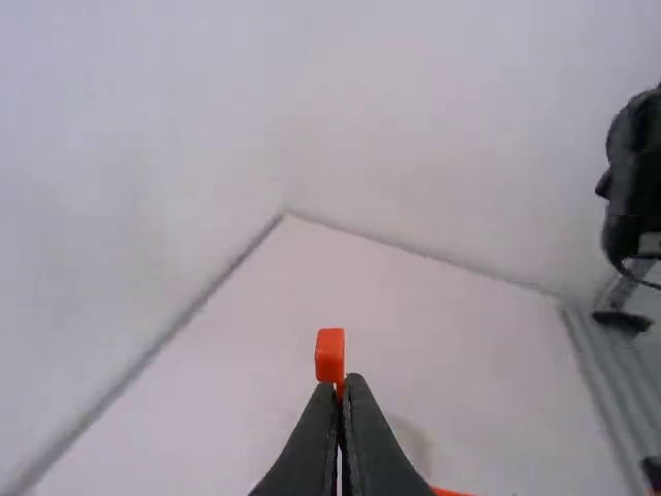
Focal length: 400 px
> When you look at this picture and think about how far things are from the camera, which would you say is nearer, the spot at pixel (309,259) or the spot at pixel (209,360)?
The spot at pixel (209,360).
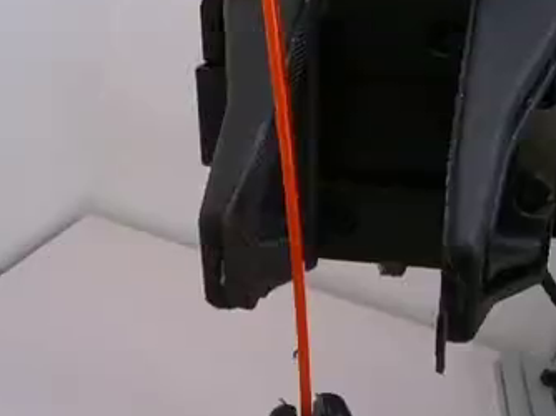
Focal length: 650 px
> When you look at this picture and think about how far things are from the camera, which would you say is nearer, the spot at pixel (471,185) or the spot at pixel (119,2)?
The spot at pixel (471,185).
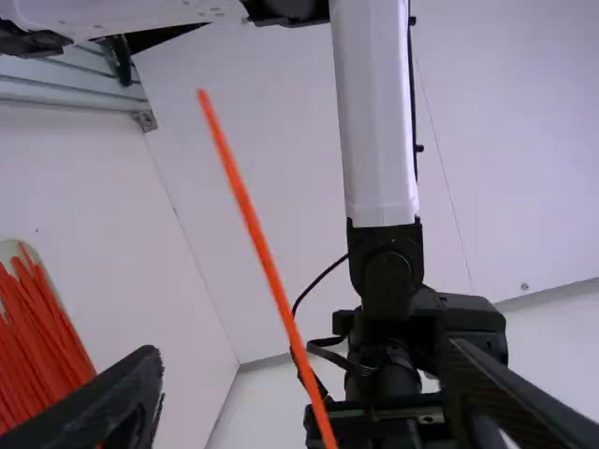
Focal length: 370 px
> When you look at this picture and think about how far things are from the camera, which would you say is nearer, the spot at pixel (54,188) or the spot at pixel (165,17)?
The spot at pixel (165,17).
